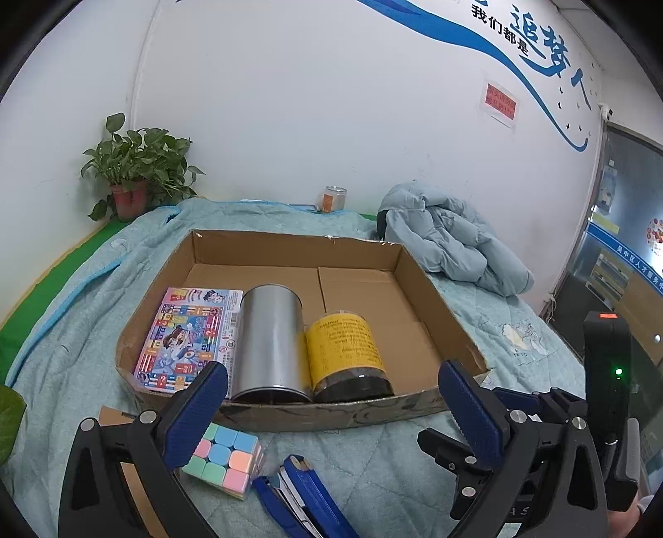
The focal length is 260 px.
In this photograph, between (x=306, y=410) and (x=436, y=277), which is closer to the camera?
(x=306, y=410)

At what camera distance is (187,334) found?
0.295 m

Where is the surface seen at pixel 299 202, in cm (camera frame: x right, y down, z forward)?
(-13.2, -34.4, 100.0)

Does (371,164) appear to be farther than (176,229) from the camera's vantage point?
Yes

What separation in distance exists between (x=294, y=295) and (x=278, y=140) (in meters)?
0.770

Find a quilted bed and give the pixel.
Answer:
[75, 315]

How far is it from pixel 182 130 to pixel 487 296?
1183 mm

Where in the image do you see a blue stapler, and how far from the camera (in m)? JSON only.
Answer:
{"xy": [307, 497], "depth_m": 0.176}

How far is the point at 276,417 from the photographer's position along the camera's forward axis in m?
0.227

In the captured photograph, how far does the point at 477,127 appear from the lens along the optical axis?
3.008 feet

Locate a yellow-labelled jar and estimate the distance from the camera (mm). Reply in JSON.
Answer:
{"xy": [346, 352], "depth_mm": 261}

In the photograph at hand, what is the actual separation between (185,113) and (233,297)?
2.786ft

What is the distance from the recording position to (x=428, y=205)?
63.6 cm

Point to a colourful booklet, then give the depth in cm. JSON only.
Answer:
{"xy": [189, 331], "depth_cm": 29.8}

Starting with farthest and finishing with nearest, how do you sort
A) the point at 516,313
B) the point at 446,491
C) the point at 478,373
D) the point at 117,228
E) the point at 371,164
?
the point at 371,164 → the point at 117,228 → the point at 516,313 → the point at 478,373 → the point at 446,491

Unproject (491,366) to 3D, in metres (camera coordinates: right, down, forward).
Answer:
(0.279, 0.139, 0.368)

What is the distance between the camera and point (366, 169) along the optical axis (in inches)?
38.29

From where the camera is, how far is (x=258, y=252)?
19.93 inches

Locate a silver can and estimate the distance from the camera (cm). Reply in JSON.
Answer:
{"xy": [269, 344], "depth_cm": 25.7}

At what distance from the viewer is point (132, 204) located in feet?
2.150

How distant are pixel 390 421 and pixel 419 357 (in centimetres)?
12.7

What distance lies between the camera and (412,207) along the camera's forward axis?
0.633 m

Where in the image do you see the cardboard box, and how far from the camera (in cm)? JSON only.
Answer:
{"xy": [419, 286], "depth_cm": 46.8}
